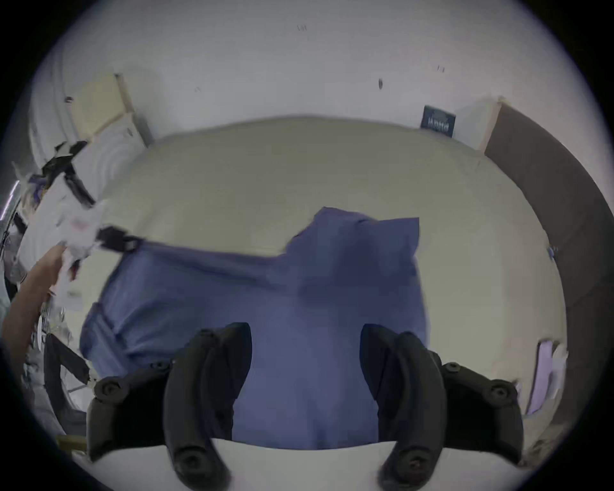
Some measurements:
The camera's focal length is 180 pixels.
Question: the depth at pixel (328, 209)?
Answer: 12.0 inches

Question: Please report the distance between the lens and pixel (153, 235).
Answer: 12.8 inches

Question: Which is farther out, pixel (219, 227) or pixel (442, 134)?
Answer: Pixel (442, 134)

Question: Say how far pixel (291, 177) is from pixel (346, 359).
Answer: 13.9 inches

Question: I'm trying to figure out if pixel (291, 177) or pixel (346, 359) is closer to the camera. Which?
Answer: Pixel (346, 359)

